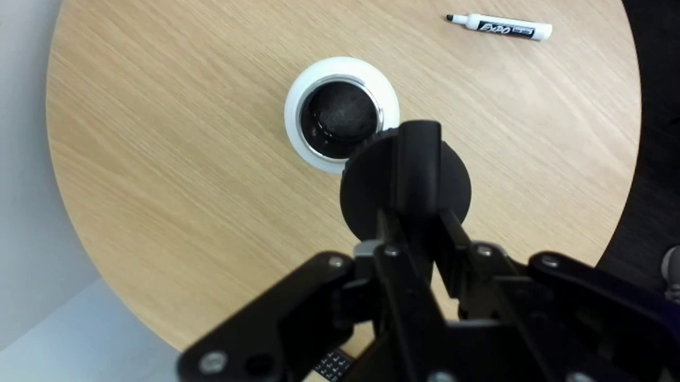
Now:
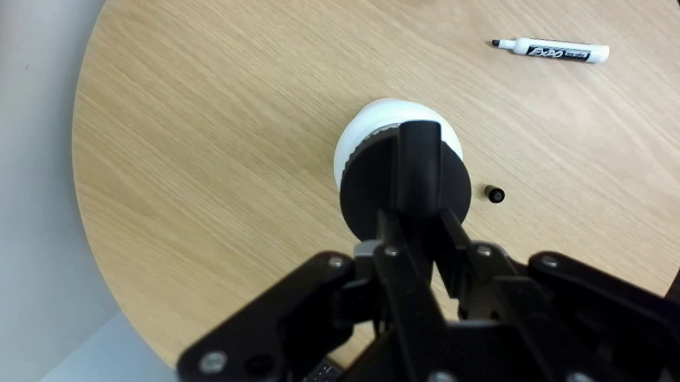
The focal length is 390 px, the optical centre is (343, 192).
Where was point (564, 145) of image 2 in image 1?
[512, 117]
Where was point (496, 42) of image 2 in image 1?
[450, 17]
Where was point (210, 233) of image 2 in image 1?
[180, 193]
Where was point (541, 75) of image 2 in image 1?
[491, 49]
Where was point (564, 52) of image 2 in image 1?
[511, 28]
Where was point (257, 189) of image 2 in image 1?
[225, 151]
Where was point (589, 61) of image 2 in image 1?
[535, 38]
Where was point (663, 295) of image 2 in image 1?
[597, 259]
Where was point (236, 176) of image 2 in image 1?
[206, 138]
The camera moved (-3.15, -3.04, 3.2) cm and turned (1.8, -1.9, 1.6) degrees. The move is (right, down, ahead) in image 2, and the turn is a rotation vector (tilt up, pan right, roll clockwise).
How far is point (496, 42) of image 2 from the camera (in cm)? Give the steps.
Same point in image 1: (450, 17)
Lens distortion: small
With the camera's turn undone = (450, 17) rotated by (-1.8, 1.9, -1.6) degrees = (458, 27)
Disparity in x = 458 - 496 = -38 px
Pixels from centre = 458 - 343 = 115 px
Depth = (focal length · move right - pixels from centre · move ahead) / disparity = (390 · (-3.15) - 115 · 3.2) / (-38) = (-1228.5 - 368) / (-38) = -1596.5 / (-38) = 42.0 cm
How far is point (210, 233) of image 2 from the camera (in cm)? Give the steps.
Same point in image 1: (180, 193)
Lens distortion: small
With the camera's turn undone = (180, 193) rotated by (-1.8, 1.9, -1.6) degrees = (195, 209)
Disparity in y = 209 - 233 = -24 px
Pixels from centre = 209 - 192 = 17 px
Depth = (focal length · move down - pixels from centre · move ahead) / disparity = (390 · (-3.04) - 17 · 3.2) / (-24) = (-1185.6 - 54.4) / (-24) = -1240 / (-24) = 51.7 cm
